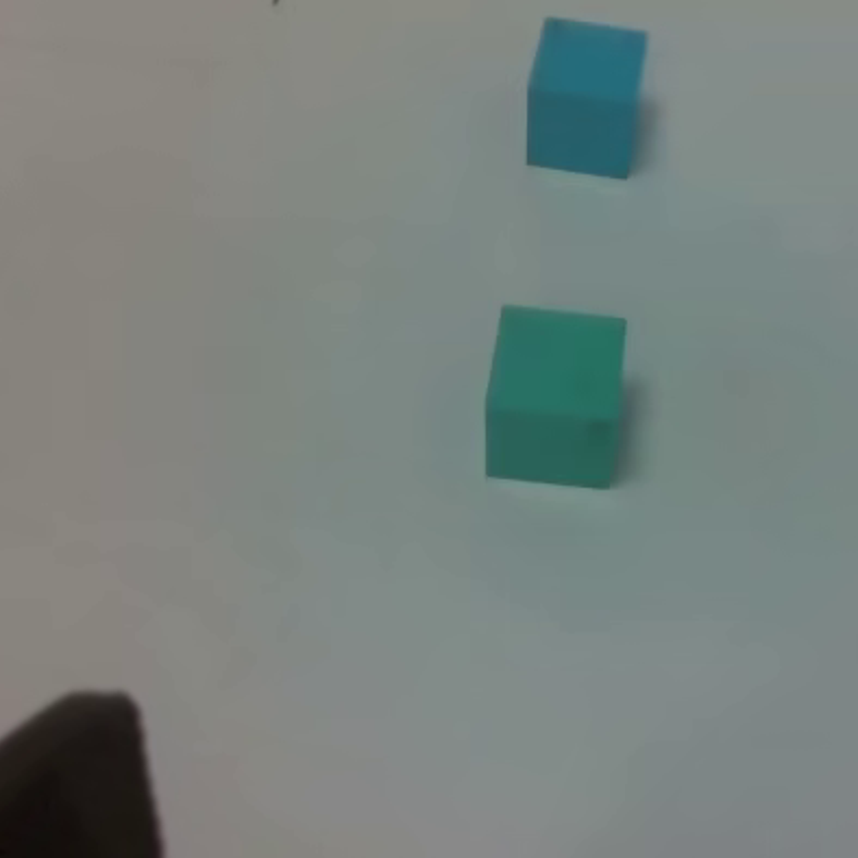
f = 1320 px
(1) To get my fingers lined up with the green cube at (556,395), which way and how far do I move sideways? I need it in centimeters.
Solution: 1 centimeter left
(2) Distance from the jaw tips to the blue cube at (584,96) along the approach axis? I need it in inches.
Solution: 15 inches
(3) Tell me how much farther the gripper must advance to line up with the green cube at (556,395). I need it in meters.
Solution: 0.27 meters
